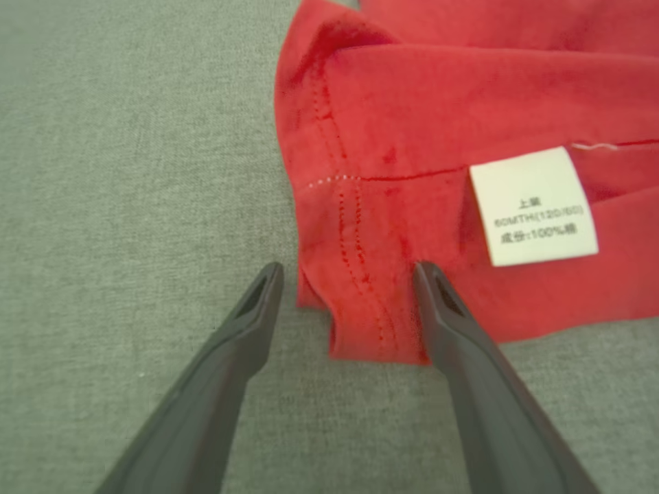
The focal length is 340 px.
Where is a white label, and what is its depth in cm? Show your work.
Location: (537, 220)
Endpoints: (483, 220), (586, 198)
Apparent size = sqrt((586 - 483)^2 + (220 - 198)^2) = 105 px
Actual size: about 2.5 cm
Depth = focal length * actual size / apparent size = 340 * 2.5 / 105 = 8.1 cm
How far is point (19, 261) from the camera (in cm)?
10.9
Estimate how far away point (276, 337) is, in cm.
9.3
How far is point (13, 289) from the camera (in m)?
0.105
